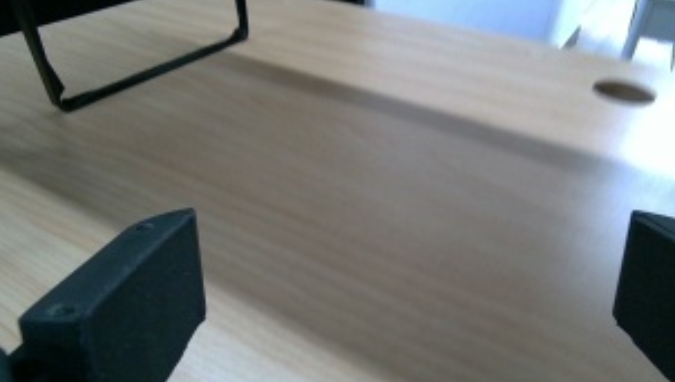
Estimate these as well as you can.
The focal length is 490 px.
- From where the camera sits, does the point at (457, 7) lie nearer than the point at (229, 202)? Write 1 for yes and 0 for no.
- 0
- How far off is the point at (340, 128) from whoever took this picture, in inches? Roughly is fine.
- Depth: 14 inches.
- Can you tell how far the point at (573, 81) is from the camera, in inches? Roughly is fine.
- About 16 inches from the camera.
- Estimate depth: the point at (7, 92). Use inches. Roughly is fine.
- The depth is 16 inches.
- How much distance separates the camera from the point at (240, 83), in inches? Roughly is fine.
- Somewhere near 16 inches.
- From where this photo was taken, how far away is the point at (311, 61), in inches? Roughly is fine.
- I'd estimate 18 inches.
